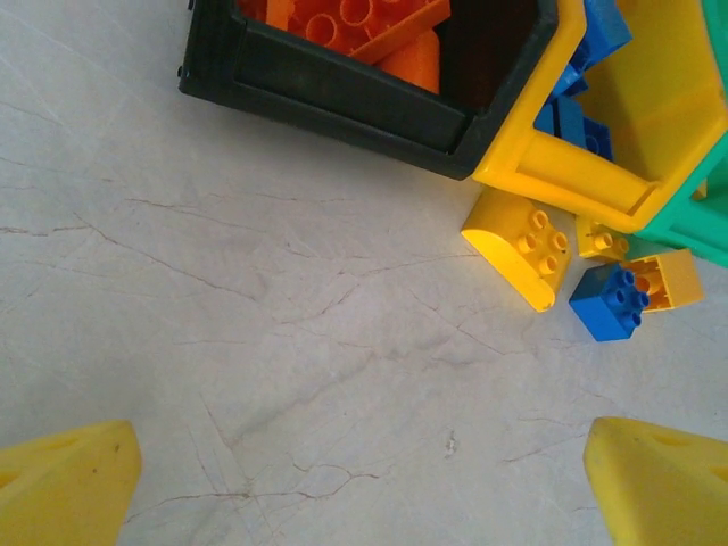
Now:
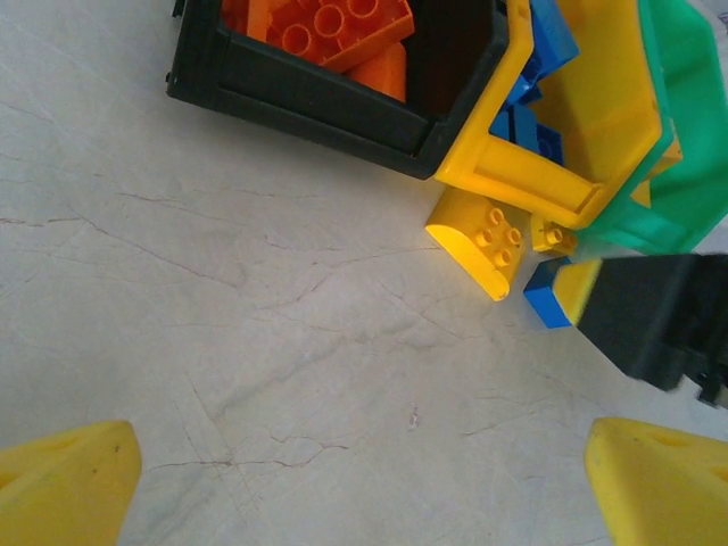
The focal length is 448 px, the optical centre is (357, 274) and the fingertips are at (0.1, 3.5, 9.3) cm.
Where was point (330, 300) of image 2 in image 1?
[358, 312]
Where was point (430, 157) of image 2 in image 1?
[467, 155]
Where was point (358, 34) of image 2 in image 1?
[388, 21]
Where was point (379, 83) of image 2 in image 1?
[411, 75]
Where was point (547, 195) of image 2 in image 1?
[597, 195]
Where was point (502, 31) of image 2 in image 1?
[550, 10]
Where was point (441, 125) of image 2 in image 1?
[481, 119]
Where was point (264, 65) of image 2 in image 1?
[284, 56]
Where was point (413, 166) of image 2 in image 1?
[448, 165]
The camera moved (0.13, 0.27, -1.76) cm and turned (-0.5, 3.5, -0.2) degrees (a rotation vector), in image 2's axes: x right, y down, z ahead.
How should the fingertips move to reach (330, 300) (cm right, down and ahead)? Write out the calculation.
Same point in image 1: (358, 312)
Lens distortion: small
With the camera's turn undone = (358, 312) rotated by (0.5, -3.5, 0.2) degrees = (330, 308)
Parallax in y = 308 - 300 = 8 px, too small to triangulate
Depth ≈ 20.3 cm
Right of the camera = (x - centre x) * depth / focal length = (330 - 357) * 20.3 / 448 = -1.2 cm
Down from the camera = (y - centre y) * depth / focal length = (300 - 274) * 20.3 / 448 = 1.2 cm
Offset = (right, down, depth) - fingertips = (-1.2, 1.2, 20.3) - (0.1, 3.5, 9.3) = (-1.3, -2.3, 11.0) cm
Between the fingers? no
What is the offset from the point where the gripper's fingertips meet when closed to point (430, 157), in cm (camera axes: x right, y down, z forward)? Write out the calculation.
Same point in image 1: (467, 155)
Lens distortion: small
With the camera's turn undone = (467, 155) rotated by (0.5, -3.5, 0.2) degrees = (439, 153)
Parallax in x = 439 - 430 = 9 px, too small to triangulate
Depth ≈ 20.1 cm
Right of the camera = (x - centre x) * depth / focal length = (430 - 357) * 20.1 / 448 = 3.3 cm
Down from the camera = (y - centre y) * depth / focal length = (157 - 274) * 20.1 / 448 = -5.2 cm
Offset = (right, down, depth) - fingertips = (3.3, -5.2, 20.1) - (0.1, 3.5, 9.3) = (3.2, -8.7, 10.8) cm
Between the fingers? no
